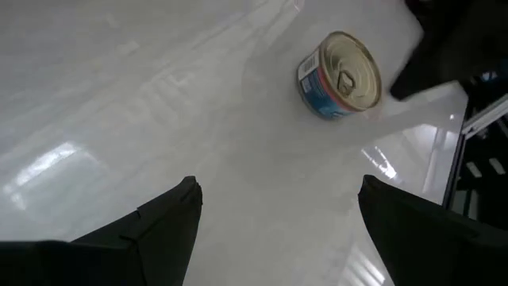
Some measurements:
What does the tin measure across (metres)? about 0.078 m
